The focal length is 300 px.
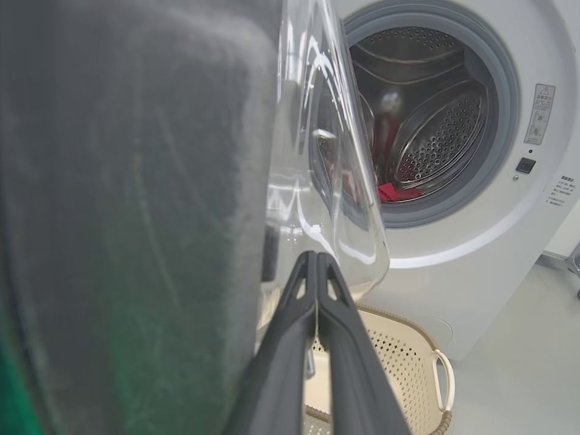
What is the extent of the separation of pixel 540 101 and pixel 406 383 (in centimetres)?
50.9

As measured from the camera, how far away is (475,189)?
419 millimetres

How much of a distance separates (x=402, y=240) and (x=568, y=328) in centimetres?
73.0

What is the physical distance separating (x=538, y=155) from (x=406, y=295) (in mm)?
309

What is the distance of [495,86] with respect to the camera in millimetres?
355

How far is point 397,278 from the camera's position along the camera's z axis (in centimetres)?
50.8

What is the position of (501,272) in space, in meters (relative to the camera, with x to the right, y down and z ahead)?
(0.359, 0.094, 0.453)

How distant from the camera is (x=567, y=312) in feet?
2.65

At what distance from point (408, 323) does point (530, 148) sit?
13.43 inches

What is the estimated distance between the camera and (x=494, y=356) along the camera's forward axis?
63.1cm

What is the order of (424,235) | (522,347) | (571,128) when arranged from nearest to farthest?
(571,128)
(424,235)
(522,347)

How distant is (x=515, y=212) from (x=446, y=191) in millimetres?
106

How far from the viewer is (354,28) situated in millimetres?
382

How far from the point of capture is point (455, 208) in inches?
17.31

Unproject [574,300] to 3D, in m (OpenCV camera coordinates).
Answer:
(0.976, 0.283, 0.862)

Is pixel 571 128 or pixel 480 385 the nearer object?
pixel 571 128

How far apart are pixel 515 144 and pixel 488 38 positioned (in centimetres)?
14.5

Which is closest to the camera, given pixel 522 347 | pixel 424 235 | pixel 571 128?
pixel 571 128

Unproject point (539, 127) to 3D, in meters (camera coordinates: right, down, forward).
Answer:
(0.340, -0.125, 0.362)

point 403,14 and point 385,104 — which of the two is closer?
point 403,14

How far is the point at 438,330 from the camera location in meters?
0.54

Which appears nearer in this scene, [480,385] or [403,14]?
[403,14]

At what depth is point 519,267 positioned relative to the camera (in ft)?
1.44
